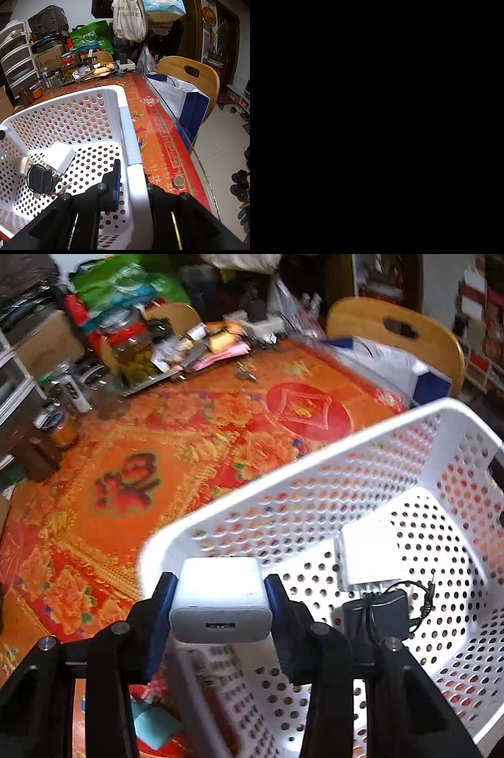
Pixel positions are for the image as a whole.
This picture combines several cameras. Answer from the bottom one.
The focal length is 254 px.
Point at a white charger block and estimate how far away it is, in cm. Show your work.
Location: (220, 599)
Edge pixels: (172, 601), (268, 600)
Size in the image = sqrt((268 - 172)^2 + (601 - 600)^2) = 96 px
Actual size ≈ 3.8 cm
Distance = focal length * actual size / size in the image = 254 * 3.8 / 96 = 10.1 cm
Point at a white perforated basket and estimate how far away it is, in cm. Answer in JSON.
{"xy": [309, 469], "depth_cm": 15.2}
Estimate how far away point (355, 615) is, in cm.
16.4
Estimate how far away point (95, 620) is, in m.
0.267
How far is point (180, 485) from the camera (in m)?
0.340
